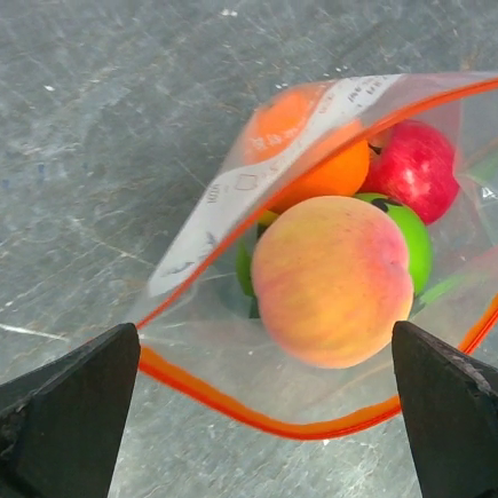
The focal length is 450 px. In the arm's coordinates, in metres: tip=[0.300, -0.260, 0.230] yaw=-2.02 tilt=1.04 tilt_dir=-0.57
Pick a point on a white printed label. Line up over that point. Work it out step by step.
White printed label: at (236, 189)
Going straight down, the gripper lands at: (212, 338)
Offset right in the image: about -0.002 m
Offset up in the image: about 0.067 m
Image right, in the arm's axes = (cos(yaw), sin(yaw)) = (cos(-2.02), sin(-2.02)) = (-0.434, -0.901)
Image up, in the arm's axes = (-sin(yaw), cos(yaw)) = (0.901, -0.434)
Move = offset right * image right + offset up * image up = -0.002 * (-0.434, -0.901) + 0.067 * (0.901, -0.434) = (0.061, -0.027) m
Target = tip + move = (0.300, -0.260) + (0.061, -0.027) = (0.361, -0.287) m
Distance to move = sqrt(0.061^2 + (-0.027)^2) = 0.067 m
Lined up already (within 0.02 m)? 0.067 >= 0.02, so no
